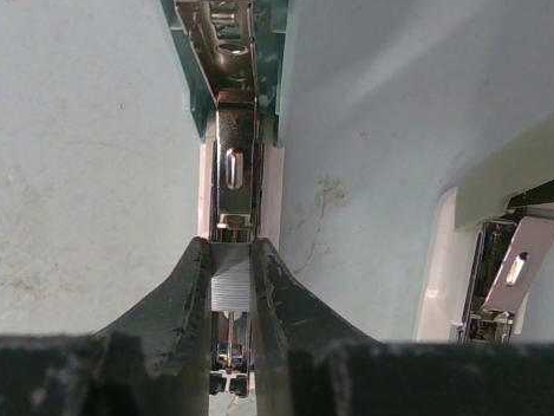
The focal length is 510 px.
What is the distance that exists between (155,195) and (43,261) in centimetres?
5.3

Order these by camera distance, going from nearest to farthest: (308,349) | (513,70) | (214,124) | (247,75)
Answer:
(308,349) → (247,75) → (214,124) → (513,70)

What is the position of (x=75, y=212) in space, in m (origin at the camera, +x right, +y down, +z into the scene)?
(-0.078, 0.002, 0.190)

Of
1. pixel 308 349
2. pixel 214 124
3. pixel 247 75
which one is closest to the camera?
pixel 308 349

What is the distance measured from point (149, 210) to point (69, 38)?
7.1cm

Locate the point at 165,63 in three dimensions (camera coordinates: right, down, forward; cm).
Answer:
(-4.1, -5.3, 18.1)

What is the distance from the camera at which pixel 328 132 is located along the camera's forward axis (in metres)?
0.19

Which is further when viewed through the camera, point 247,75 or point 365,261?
point 365,261

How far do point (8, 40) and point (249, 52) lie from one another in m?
0.12

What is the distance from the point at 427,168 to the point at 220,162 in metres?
0.08

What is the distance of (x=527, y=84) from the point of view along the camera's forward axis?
0.18m

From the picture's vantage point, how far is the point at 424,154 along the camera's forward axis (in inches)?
7.36

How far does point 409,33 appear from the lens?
0.18m

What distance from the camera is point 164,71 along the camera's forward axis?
18.2cm

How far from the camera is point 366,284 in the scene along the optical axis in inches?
7.66

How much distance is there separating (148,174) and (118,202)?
0.02 metres

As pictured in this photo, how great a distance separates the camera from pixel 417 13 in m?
0.18

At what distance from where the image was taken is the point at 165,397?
5.1 cm

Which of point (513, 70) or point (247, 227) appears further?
point (513, 70)

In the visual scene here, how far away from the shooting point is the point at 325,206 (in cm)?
19.0

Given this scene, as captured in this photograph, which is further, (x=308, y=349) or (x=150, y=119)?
(x=150, y=119)

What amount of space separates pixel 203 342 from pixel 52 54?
137 mm

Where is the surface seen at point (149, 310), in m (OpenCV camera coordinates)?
(-0.023, 0.018, 0.091)
